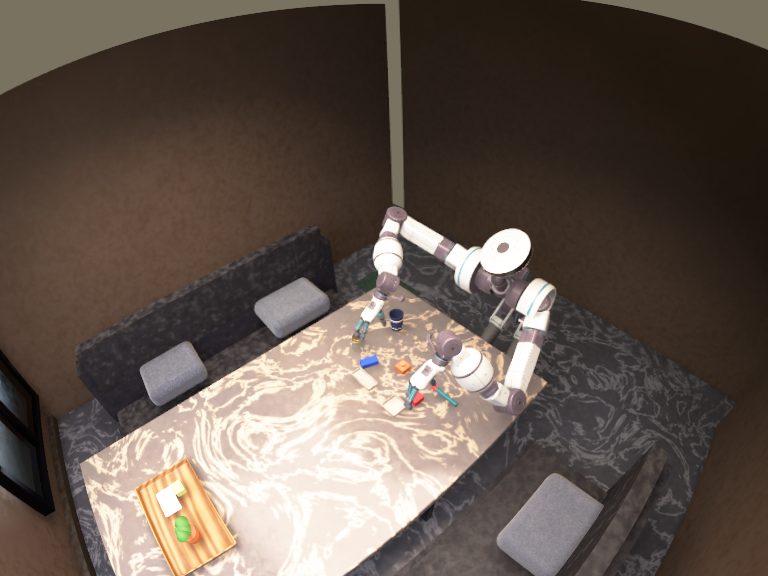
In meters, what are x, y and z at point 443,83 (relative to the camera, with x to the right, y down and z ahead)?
(0.559, -1.920, 3.270)

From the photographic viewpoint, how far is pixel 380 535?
4.248 feet

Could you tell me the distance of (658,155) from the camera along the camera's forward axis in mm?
2129

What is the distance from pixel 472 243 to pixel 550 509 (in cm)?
296.7

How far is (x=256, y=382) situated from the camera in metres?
1.905

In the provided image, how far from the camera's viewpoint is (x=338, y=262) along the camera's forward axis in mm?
3944

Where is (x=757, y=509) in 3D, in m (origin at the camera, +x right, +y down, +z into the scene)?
(1.624, 0.963, 0.916)

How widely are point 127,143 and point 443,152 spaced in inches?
112.61

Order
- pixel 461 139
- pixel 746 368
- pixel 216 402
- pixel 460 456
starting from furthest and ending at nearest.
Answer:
pixel 461 139 > pixel 746 368 > pixel 216 402 > pixel 460 456

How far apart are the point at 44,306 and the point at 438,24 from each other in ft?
13.067

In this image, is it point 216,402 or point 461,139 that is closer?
point 216,402

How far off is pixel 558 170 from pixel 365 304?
192.7cm

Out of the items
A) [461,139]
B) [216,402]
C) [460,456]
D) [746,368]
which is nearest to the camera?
[460,456]

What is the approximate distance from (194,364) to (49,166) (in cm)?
162.8

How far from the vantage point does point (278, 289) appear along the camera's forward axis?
2.730 metres

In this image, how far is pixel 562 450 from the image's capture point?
87.37 inches

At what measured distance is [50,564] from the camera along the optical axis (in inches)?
46.95

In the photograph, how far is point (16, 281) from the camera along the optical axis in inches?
71.64

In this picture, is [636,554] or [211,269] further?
[211,269]

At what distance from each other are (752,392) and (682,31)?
242.3 centimetres

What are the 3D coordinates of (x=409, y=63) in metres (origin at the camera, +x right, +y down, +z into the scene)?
(0.255, -2.246, 3.433)

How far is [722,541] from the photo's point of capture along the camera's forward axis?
1.027 m

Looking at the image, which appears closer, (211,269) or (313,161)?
(211,269)
